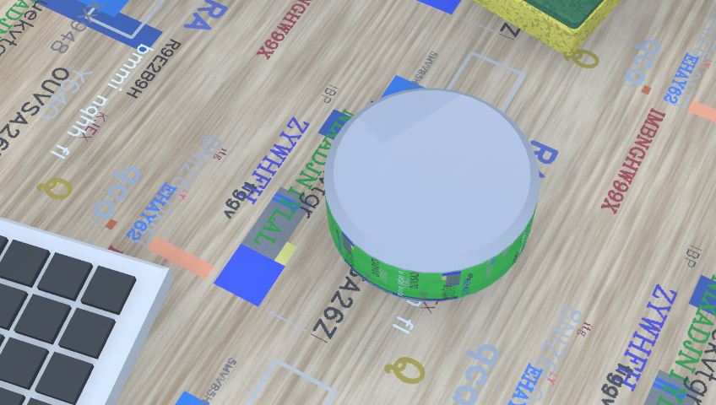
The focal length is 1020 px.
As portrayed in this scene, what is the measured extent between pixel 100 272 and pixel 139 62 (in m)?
0.118

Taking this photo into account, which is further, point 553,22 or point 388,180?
point 553,22

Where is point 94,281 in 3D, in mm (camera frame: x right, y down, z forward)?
(-103, 31, 398)

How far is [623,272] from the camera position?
41.2cm

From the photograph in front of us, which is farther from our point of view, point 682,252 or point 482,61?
point 482,61

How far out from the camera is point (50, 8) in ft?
1.610

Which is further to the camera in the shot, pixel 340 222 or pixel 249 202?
pixel 249 202

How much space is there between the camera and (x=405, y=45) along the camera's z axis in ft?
1.552

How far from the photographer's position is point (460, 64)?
1.531 ft

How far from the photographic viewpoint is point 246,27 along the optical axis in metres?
0.481

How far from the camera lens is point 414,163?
0.400m

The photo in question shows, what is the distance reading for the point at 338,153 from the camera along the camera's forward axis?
40.3 centimetres

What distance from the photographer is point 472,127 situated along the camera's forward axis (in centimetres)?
40.7

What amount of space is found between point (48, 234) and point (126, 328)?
0.056 meters

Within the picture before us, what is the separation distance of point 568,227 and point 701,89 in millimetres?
96

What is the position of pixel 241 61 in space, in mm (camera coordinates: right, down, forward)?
(-54, -65, 471)

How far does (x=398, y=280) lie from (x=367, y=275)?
0.051ft
